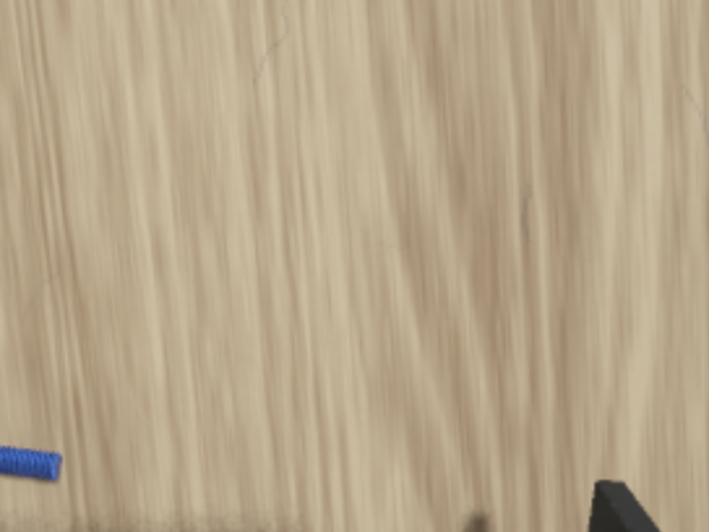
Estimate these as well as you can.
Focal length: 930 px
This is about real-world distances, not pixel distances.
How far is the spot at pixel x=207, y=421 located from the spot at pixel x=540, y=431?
~5.7 cm.
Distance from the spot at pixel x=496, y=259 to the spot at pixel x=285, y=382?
~4.1 cm.
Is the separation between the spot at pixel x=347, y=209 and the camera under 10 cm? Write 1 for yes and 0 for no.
0
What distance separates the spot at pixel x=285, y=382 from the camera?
~16.0 cm.
